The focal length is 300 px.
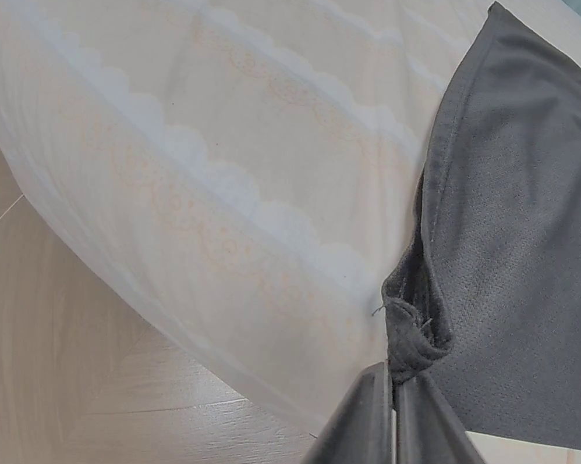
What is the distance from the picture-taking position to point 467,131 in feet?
0.465

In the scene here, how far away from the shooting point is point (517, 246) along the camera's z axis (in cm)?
11.7

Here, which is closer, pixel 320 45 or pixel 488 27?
pixel 320 45

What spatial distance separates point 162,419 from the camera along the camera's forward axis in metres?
0.404

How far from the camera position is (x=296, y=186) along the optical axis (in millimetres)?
124

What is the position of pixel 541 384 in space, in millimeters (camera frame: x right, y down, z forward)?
(107, 74, 96)

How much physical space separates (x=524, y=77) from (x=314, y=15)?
0.197 metres

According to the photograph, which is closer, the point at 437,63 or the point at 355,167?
the point at 355,167

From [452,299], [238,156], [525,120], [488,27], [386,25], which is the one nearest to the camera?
[452,299]

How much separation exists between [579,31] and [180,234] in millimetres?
925

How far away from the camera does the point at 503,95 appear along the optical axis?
16.7cm

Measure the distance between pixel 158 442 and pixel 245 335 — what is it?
1.381ft

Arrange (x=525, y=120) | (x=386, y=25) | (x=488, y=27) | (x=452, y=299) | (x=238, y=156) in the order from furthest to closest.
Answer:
(x=488, y=27), (x=386, y=25), (x=525, y=120), (x=238, y=156), (x=452, y=299)

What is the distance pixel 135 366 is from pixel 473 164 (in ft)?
1.620

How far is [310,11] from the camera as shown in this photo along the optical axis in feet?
0.590

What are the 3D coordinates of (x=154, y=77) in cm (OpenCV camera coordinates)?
(-7.1, -7.3, 13.9)

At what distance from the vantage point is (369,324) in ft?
0.351

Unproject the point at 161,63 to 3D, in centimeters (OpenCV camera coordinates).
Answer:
(-7.0, -8.3, 14.3)

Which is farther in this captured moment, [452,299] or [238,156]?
[238,156]

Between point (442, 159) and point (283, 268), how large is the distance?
9.2cm

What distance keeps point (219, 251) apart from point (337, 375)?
63mm

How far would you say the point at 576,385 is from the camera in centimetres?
9.5

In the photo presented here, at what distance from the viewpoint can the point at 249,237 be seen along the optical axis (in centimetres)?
11.7
